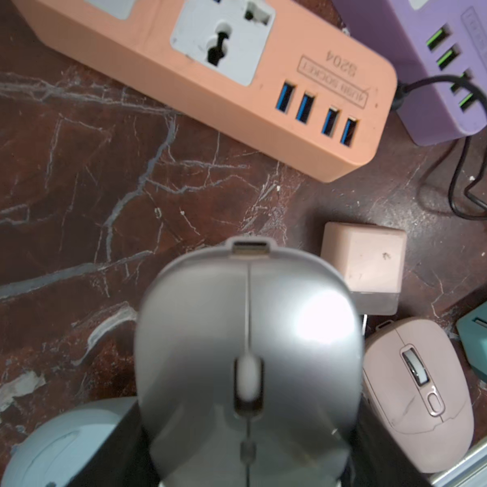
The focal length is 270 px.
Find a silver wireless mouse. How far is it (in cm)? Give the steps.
Pixel: (248, 345)
Endpoints: (134, 362), (362, 362)
Span in the image = 362 - 134 = 228 px
Actual span ≈ 5.1 cm
Depth = focal length · actual span / span in the image = 270 · 5.1 / 228 = 6.0 cm
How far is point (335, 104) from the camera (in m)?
0.12
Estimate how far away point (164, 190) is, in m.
0.15
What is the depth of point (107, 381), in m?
0.16
